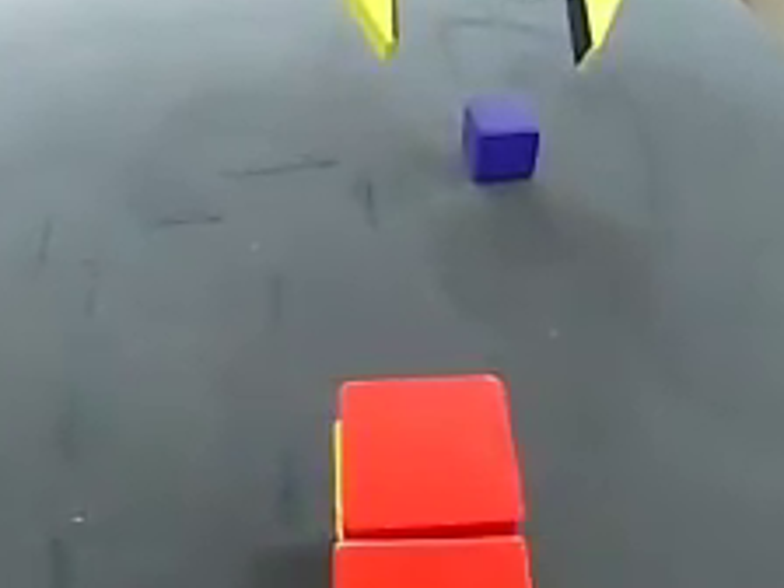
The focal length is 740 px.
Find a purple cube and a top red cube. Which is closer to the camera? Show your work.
Purple cube: pixel (495, 124), depth: about 34.2 cm
Top red cube: pixel (425, 446), depth: about 12.6 cm
Comparison: 12.6 < 34.2
Closer: top red cube
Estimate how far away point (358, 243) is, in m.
0.332
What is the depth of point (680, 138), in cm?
40.4
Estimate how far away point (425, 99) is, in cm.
41.1
